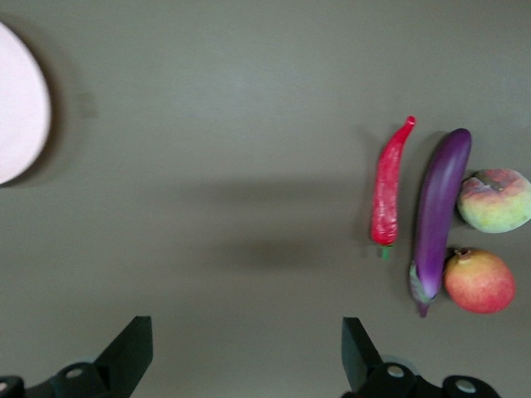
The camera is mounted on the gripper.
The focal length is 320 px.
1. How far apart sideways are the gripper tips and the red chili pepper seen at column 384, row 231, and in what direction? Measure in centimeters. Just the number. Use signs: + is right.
+15.5
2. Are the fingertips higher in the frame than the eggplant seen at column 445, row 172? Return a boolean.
false
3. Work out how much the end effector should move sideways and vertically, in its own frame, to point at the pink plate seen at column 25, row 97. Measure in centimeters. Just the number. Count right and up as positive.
[-26.9, +16.5]
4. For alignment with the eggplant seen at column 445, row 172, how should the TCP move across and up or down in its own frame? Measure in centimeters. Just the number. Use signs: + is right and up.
[+21.8, +7.9]
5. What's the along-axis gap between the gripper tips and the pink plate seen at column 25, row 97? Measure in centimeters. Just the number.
21.7
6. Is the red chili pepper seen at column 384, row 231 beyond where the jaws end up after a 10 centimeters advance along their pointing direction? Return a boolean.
true
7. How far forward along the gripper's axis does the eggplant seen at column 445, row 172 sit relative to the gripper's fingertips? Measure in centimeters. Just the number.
22.0
